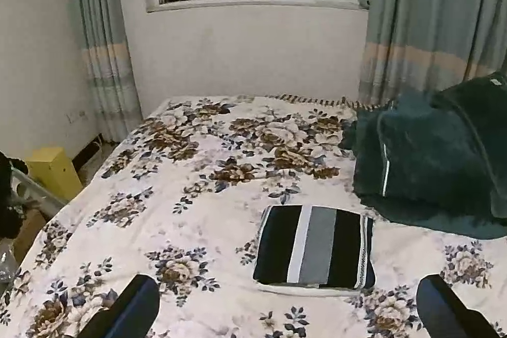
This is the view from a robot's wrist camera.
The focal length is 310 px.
the small garment at (308, 245) width estimate:
28.6 cm.
shallower of the yellow box and the small garment at (308, 245):
The small garment.
est. distance the yellow box at (49, 164) to the small garment at (308, 245):
178.2 cm.
